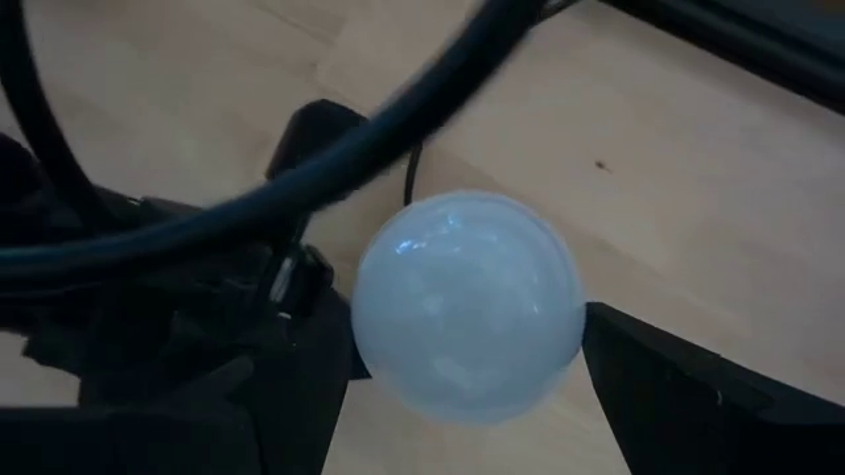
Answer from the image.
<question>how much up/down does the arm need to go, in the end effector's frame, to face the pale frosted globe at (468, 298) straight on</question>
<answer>According to the wrist camera, the pale frosted globe at (468, 298) sits relative to the claw's center line at 7 mm up.</answer>
